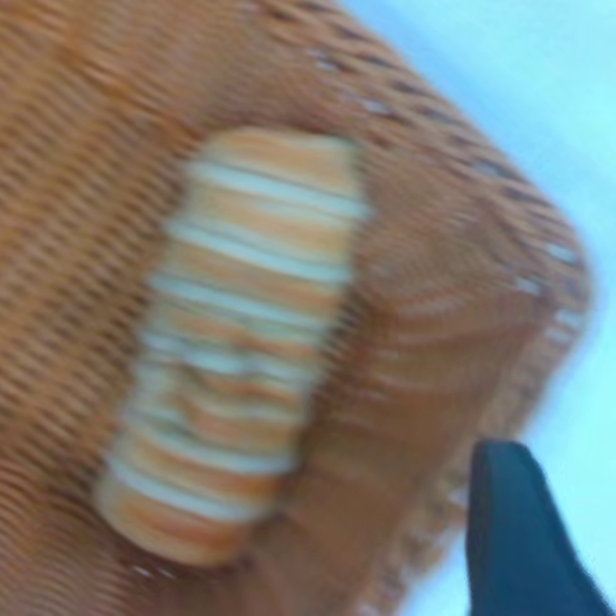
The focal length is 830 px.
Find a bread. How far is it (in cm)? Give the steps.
Position in the image: (251, 279)
Edges: (175, 560), (291, 132)
Size in pixels = √((291 − 175)² + (560 − 132)²) = 443 px
Physical size ≈ 14.2 cm
Depth = focal length × physical size ÷ size in pixels = 830 × 14.2 ÷ 443 = 26.6 cm
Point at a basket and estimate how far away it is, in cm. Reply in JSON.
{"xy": [47, 89], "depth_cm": 29.8}
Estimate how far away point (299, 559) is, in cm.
26.6
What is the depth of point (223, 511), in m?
0.268
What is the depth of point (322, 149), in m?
0.261
